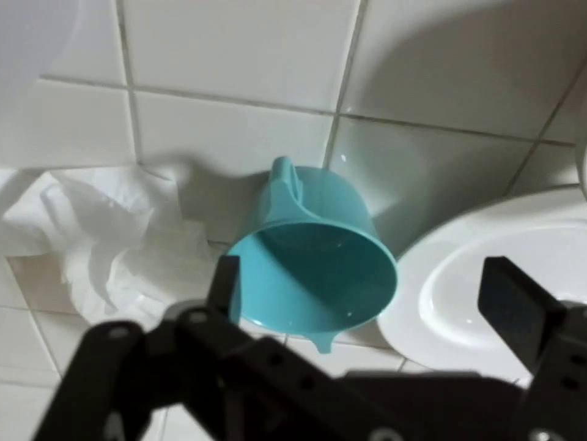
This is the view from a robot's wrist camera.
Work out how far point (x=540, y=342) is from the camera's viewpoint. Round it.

5in

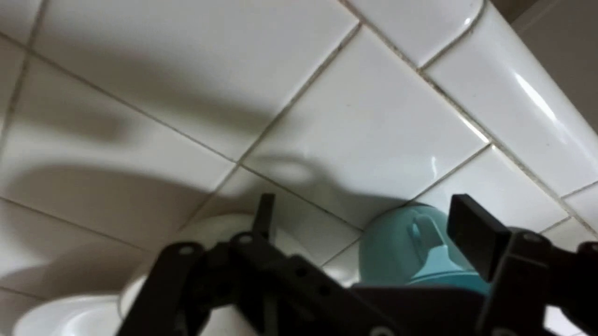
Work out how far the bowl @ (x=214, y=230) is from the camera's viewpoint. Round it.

8in

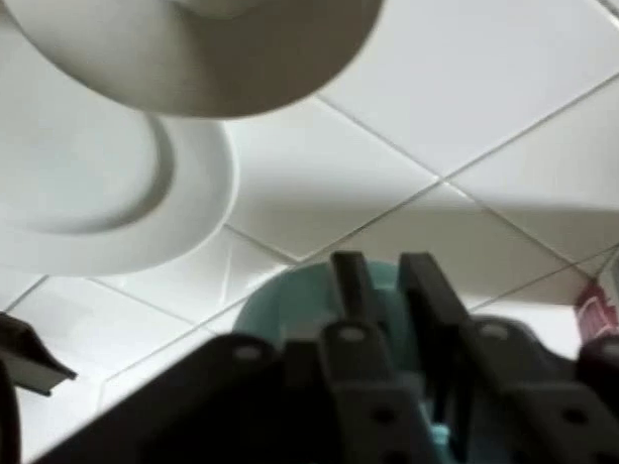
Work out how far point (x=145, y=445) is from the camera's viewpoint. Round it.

4in

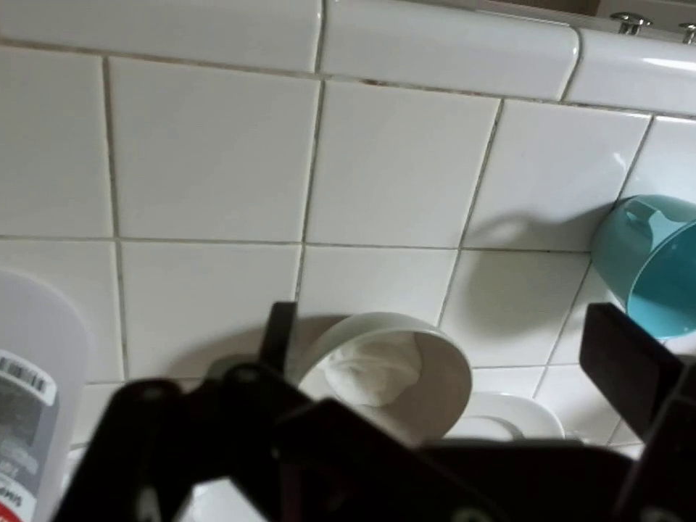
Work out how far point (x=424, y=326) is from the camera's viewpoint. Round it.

14in

